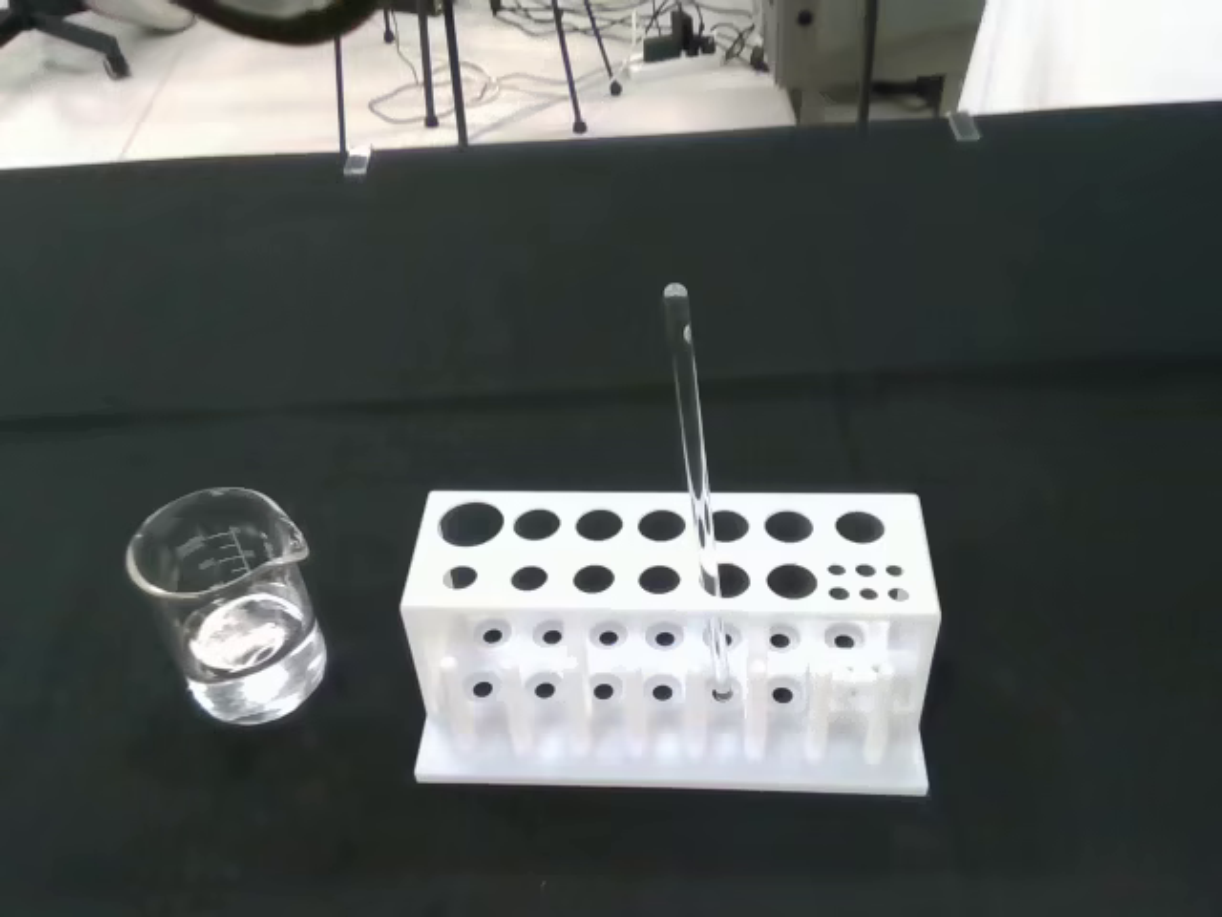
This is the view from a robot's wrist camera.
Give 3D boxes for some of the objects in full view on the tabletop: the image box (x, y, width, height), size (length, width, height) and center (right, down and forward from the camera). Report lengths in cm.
- white test tube rack: [401, 491, 538, 304]; [22.5, 10.7, 8.8]; [2.7, 8.2, 53.6] cm
- glass beaker: [126, 487, 201, 237]; [6.8, 6.7, 9.8]; [-17.7, 7.3, 55.5] cm

